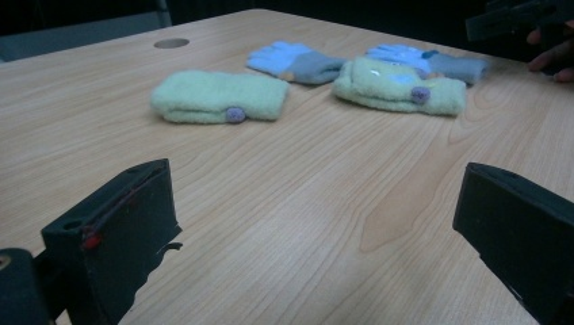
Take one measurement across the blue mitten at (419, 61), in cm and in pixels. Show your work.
Physical size ≈ 13.2 cm
Edge pixels: (367, 52), (484, 73)
Apparent size = √((484 - 367)² + (73 - 52)²) = 119 px
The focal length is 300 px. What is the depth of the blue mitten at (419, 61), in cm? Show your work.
Depth = focal length × physical size / apparent size = 300 × 13.2 / 119 = 33.3 cm
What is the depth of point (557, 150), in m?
0.219
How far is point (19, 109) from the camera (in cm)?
26.9
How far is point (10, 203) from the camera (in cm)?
17.5
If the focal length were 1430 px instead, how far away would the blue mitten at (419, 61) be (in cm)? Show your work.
Depth = focal length × physical size / apparent size = 1430 × 13.2 / 119 = 158.6 cm
